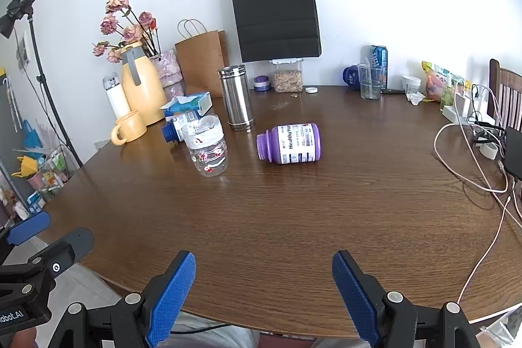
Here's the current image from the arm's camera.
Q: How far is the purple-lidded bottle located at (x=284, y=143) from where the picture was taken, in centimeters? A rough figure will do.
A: The purple-lidded bottle located at (x=284, y=143) sits about 34 centimeters away.
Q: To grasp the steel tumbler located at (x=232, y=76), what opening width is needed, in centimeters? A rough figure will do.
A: I'd say 6 centimeters.
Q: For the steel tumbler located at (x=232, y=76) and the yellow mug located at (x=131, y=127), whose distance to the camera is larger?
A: Looks like the yellow mug.
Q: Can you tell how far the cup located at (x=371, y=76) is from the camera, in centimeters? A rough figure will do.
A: Somewhere near 56 centimeters.
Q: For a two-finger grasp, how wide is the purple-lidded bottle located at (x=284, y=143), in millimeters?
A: Looks like 61 millimeters.
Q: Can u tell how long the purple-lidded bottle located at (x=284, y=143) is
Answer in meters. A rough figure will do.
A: Around 0.10 meters, longest side.
